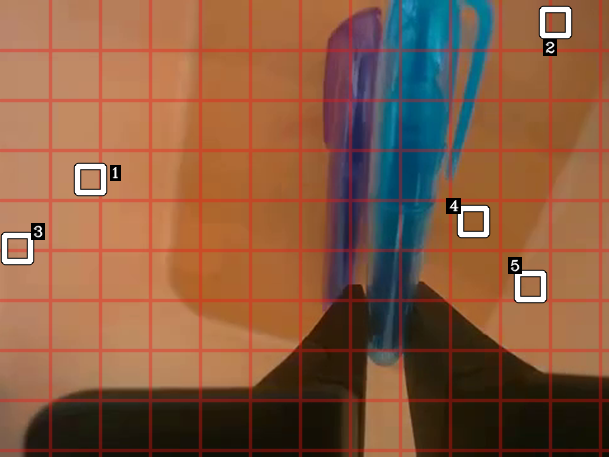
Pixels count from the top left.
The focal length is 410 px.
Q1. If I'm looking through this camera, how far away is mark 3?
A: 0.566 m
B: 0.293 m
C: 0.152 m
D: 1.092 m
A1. C: 0.152 m

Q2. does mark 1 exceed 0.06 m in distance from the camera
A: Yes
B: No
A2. A: Yes

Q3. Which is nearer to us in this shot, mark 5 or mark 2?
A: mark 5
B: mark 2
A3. B: mark 2

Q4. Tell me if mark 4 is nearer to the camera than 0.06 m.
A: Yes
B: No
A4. B: No

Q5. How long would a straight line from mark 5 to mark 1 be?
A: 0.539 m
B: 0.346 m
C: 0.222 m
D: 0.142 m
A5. D: 0.142 m

